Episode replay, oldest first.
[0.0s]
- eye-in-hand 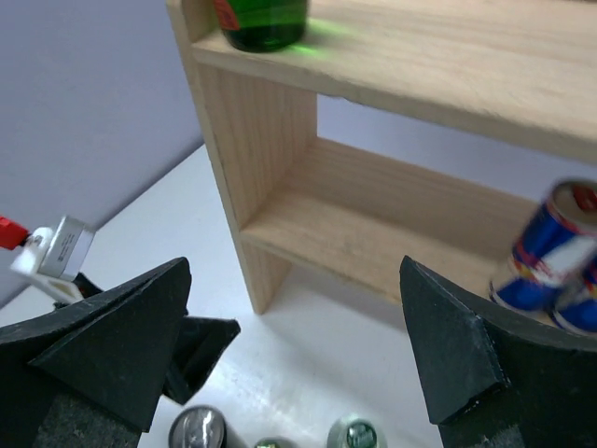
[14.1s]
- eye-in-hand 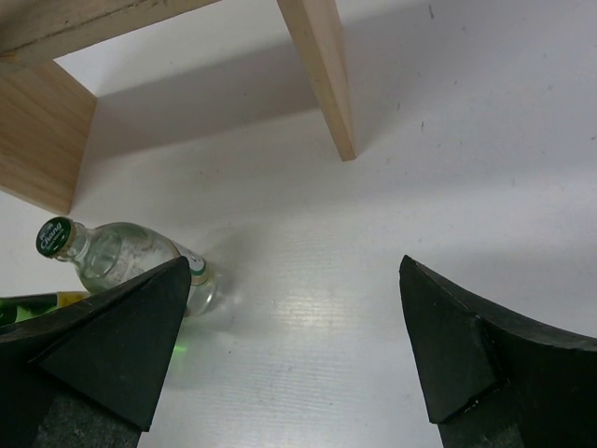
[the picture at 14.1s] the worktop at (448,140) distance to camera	14 in
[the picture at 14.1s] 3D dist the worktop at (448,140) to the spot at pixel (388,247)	5 in
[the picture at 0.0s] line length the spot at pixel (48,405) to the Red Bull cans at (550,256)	12 in
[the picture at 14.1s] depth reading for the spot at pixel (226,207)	16 in
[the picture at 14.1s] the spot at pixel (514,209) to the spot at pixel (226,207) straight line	11 in
